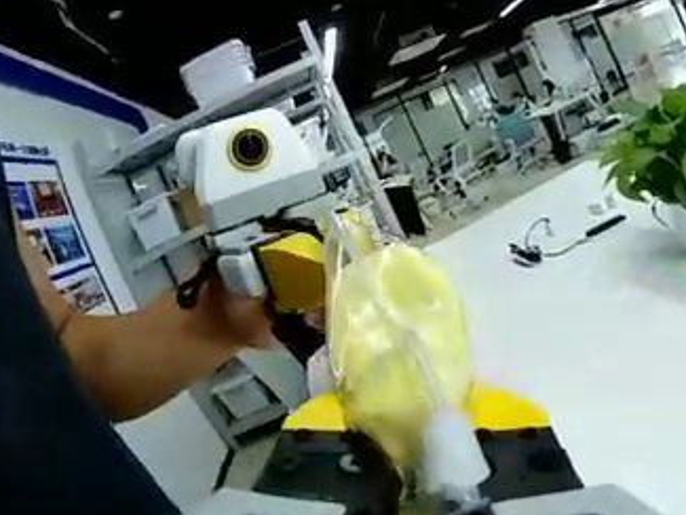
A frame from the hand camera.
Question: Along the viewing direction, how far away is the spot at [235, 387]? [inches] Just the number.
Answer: 102.1

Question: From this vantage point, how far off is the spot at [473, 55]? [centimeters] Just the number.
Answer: 515.3

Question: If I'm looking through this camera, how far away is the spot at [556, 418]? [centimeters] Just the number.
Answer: 54.0

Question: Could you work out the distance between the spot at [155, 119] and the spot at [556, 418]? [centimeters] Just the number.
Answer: 408.2

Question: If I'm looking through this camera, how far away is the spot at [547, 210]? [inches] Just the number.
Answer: 55.6

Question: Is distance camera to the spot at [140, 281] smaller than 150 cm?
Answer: No.

